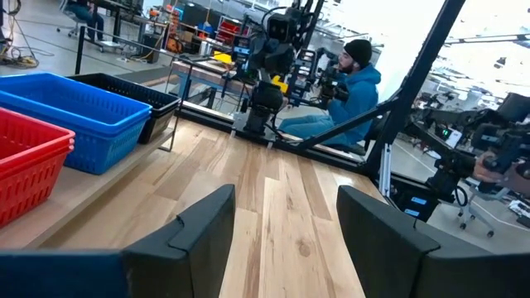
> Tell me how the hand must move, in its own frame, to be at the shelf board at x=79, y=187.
left: 214 mm, down: 79 mm, forward: 160 mm
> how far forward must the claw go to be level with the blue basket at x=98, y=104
285 mm
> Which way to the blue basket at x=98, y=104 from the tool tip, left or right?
left
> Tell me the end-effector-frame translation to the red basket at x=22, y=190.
left: 206 mm, down: 47 mm, forward: 92 mm
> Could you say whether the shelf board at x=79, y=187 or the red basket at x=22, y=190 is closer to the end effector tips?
the red basket
